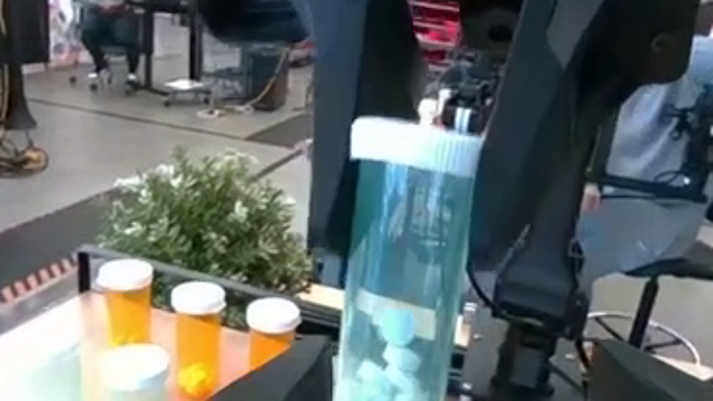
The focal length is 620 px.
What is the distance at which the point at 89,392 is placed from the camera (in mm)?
350

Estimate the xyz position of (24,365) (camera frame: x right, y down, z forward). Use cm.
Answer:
(-14.4, 7.3, 28.0)

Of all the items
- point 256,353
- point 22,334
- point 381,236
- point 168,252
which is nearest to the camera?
point 381,236

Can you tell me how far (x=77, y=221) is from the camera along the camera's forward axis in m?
3.251

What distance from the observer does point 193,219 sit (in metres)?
0.527

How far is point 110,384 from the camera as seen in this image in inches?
10.53

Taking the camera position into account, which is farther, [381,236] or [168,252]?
[168,252]

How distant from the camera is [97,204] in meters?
3.514

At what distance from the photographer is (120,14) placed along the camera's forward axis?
5.728m

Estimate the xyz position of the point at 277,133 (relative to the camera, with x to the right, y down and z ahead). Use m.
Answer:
(-0.619, -0.530, 5.203)

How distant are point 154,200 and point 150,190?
1.3 centimetres

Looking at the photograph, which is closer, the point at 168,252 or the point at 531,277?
the point at 168,252

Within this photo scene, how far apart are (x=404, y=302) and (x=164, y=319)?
0.343 metres

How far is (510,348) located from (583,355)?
8.0 centimetres

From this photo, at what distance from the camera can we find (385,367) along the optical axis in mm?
119

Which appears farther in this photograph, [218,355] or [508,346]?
[508,346]

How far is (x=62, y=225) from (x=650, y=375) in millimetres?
3425

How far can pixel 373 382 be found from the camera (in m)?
0.119

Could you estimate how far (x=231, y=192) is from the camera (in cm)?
54.7

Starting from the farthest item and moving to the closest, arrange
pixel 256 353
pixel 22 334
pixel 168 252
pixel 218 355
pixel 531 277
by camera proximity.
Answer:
pixel 531 277, pixel 168 252, pixel 22 334, pixel 218 355, pixel 256 353

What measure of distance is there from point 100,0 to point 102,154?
1.885 meters

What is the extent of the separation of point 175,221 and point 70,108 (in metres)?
5.261

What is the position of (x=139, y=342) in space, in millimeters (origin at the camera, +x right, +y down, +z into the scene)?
(-125, 83, 367)
